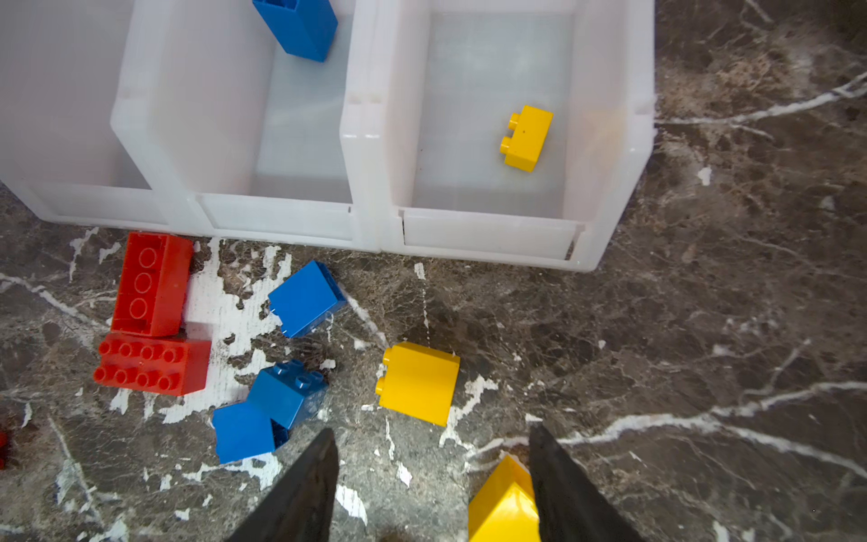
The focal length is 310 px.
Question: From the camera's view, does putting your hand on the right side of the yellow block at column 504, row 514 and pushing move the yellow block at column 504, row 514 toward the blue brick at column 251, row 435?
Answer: yes

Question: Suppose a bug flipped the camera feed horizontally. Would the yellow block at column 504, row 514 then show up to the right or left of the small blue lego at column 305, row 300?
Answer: left

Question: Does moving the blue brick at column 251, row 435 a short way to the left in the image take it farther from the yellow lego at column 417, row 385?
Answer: yes

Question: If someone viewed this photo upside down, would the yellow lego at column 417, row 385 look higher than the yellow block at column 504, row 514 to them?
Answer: no

